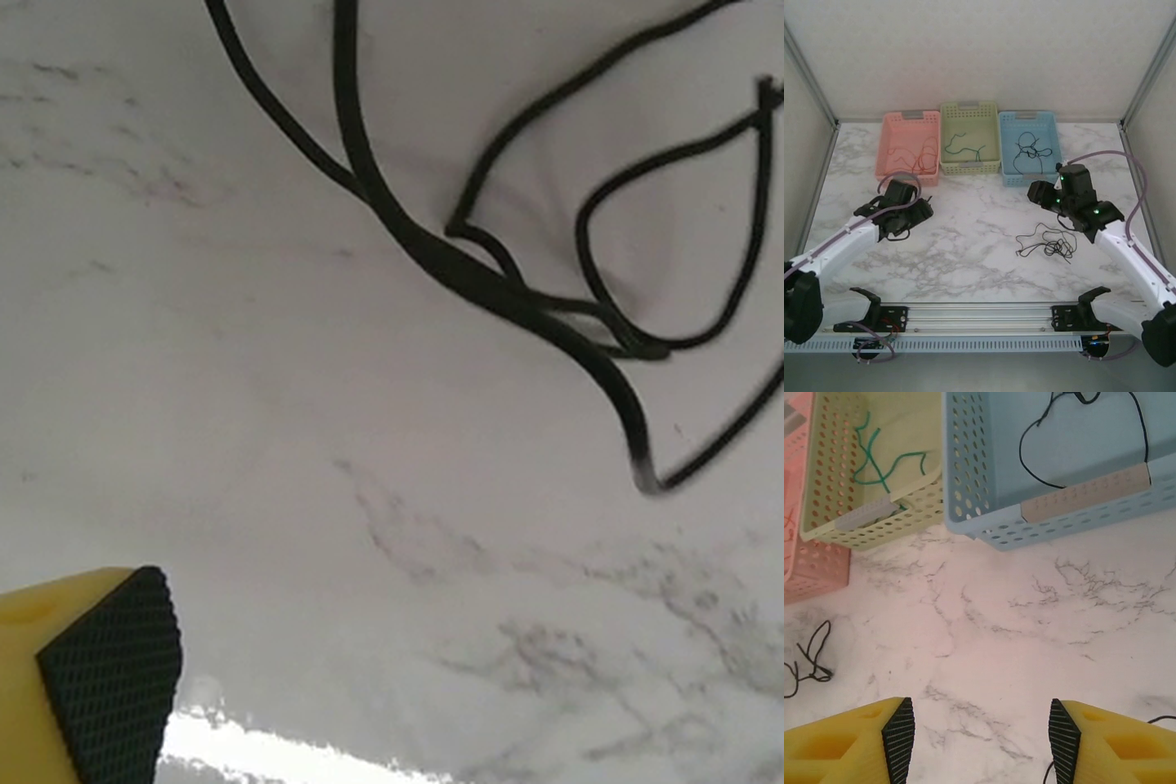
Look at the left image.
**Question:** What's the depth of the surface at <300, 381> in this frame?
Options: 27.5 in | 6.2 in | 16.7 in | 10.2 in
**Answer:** 6.2 in

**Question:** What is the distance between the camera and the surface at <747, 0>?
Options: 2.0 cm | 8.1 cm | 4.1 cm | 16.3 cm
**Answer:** 16.3 cm

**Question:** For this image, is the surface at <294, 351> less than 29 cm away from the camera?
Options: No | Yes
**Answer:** Yes

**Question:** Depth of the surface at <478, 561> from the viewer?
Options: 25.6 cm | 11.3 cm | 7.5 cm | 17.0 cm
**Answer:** 17.0 cm

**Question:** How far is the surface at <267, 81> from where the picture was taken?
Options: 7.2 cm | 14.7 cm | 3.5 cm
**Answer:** 14.7 cm

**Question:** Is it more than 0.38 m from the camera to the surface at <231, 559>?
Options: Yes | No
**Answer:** No

